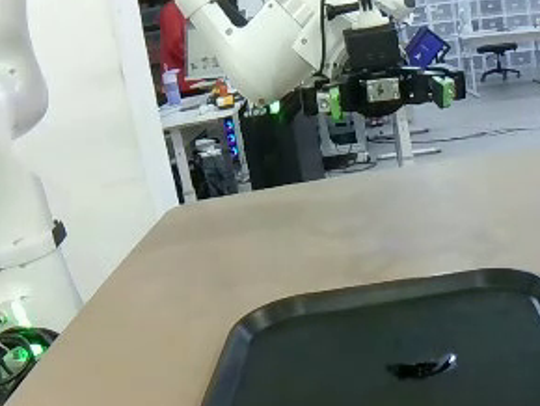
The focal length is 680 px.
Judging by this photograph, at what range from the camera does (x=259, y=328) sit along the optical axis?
0.55 metres

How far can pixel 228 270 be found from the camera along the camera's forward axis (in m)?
0.71

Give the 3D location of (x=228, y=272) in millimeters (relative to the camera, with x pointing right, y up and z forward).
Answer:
(-45, -73, 713)

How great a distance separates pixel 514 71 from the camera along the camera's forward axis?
5.49m

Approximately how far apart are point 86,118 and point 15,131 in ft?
3.65

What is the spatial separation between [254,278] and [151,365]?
173mm

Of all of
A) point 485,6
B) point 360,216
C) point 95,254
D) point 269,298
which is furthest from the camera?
point 485,6

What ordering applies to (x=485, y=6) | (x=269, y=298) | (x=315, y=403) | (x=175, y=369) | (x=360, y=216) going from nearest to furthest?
(x=315, y=403), (x=175, y=369), (x=269, y=298), (x=360, y=216), (x=485, y=6)

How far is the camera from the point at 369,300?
1.775 ft

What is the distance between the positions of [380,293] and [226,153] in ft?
11.01

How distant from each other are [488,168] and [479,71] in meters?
5.01

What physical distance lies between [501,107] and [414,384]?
17.325 feet

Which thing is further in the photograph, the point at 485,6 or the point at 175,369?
the point at 485,6

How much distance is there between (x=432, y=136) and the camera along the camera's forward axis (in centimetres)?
487.4

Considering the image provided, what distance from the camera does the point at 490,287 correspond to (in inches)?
20.18

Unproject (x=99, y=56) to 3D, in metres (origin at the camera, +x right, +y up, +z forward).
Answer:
(-0.503, 0.421, 1.913)

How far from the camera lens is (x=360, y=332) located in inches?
19.61

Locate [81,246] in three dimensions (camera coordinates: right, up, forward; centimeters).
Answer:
(-59.2, -13.0, 206.5)

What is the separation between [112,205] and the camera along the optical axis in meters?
2.03

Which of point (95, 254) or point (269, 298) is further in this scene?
point (95, 254)

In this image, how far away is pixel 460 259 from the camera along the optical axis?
1.951 feet

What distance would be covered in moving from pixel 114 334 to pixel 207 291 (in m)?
0.10

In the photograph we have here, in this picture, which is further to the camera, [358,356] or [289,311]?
[289,311]
